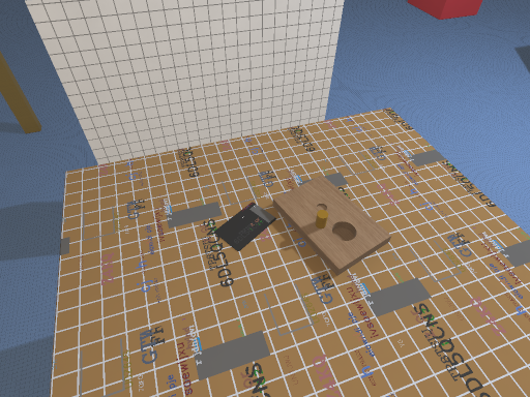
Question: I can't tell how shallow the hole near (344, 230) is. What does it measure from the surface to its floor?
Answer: about 0.015 m

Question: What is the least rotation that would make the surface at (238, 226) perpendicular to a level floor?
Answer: about 90 deg

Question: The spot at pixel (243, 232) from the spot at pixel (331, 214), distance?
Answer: about 0.138 m

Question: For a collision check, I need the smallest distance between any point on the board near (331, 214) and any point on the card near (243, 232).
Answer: about 0.011 m

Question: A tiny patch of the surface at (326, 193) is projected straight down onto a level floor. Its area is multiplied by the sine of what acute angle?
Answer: about 90 deg

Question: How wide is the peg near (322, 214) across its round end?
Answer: about 0.017 m

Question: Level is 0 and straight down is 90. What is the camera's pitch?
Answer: about 47 deg

